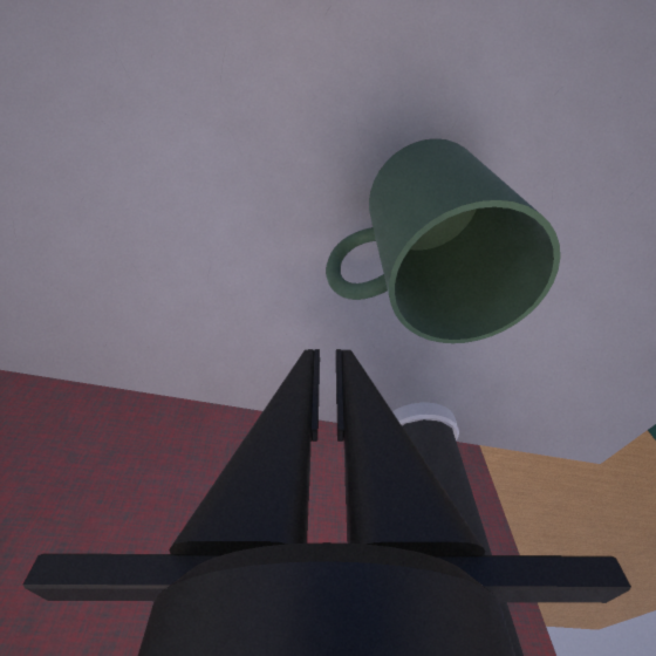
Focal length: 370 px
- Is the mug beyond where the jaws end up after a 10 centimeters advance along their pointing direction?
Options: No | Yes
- Yes
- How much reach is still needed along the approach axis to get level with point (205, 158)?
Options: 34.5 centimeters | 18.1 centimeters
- 18.1 centimeters
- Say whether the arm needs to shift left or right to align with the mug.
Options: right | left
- right
